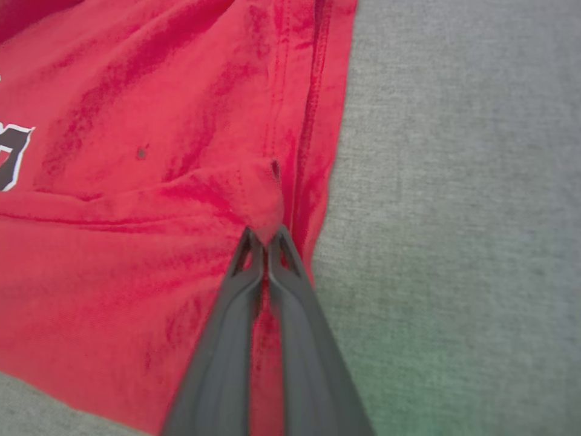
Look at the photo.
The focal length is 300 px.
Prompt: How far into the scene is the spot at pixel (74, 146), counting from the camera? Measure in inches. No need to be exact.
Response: 5in

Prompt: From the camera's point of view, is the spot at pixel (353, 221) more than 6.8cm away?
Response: yes

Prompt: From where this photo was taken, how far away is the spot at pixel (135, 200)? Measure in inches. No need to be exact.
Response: 5in

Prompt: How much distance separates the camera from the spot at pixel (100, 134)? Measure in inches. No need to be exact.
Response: 5in

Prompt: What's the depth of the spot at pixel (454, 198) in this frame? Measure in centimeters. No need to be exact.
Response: 11cm

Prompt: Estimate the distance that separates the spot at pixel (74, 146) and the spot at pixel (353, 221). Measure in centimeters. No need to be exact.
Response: 14cm

